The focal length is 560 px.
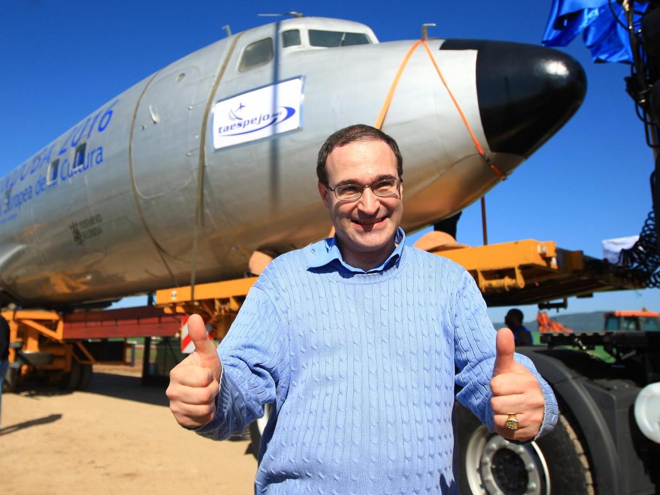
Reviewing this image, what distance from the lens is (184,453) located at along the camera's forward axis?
258 inches

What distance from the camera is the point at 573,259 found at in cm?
433

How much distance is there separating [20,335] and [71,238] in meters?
3.83

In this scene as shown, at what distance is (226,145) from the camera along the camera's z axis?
5523 mm

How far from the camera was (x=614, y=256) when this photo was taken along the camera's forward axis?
6672mm

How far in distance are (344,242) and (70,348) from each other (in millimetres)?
11167

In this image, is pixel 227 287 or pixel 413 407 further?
pixel 227 287

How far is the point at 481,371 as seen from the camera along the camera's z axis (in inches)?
59.4

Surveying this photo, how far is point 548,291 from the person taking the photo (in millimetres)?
5389

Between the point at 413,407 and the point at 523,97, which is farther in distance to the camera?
the point at 523,97

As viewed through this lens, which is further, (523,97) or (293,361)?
(523,97)

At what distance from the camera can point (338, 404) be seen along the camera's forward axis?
1.43 meters

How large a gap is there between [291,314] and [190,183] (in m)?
4.58

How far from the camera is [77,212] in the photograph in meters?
7.33

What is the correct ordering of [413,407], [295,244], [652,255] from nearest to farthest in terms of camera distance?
1. [413,407]
2. [652,255]
3. [295,244]

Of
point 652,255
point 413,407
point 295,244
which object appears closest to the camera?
point 413,407

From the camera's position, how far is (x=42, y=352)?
33.8ft

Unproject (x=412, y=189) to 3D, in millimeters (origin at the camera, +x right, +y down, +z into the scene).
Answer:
(697, -499, 4862)

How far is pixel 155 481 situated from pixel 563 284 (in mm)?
4232

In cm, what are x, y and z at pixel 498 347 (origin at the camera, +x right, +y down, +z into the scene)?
(36, 21, 125)

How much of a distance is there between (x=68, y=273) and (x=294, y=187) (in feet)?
16.1

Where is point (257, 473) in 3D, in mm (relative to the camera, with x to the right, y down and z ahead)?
(-189, 584, 1444)

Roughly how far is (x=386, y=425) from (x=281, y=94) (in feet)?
14.4
